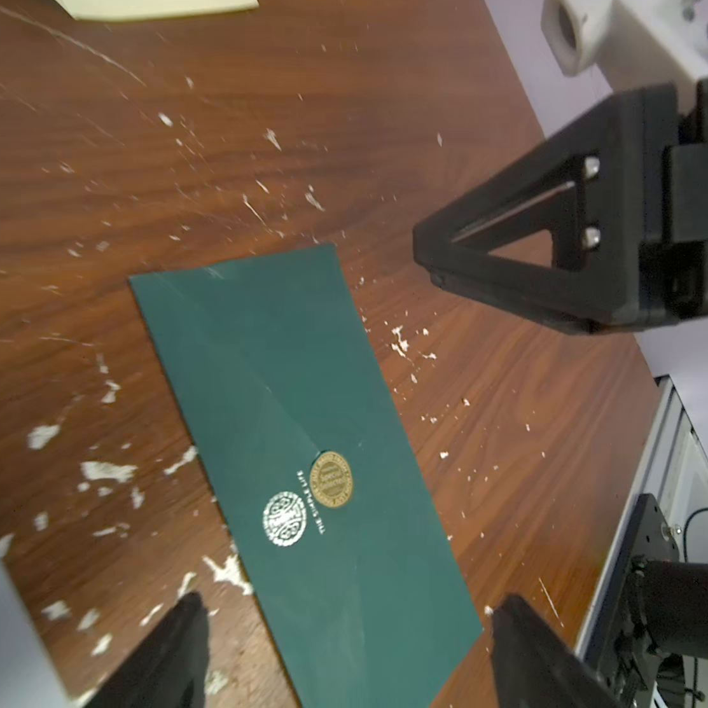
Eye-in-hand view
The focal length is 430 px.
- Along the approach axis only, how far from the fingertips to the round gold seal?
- 3.8 inches along the approach axis.
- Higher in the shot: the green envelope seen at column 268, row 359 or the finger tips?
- The green envelope seen at column 268, row 359 is higher in the shot.
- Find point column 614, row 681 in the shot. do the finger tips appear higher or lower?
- The finger tips are higher in the shot.
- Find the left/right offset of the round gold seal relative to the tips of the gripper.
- My estimate is 0.3 inches to the left.
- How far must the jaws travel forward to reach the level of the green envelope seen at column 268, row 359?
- The green envelope is 4.5 inches ahead.
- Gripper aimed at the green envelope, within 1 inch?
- nope
